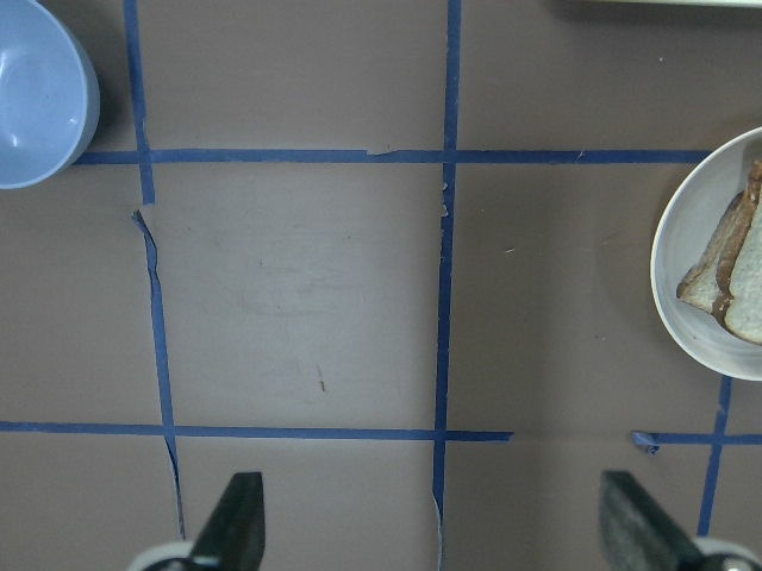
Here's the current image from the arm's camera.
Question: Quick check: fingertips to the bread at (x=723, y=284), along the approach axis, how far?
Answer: 273mm

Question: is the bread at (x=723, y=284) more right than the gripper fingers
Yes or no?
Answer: yes

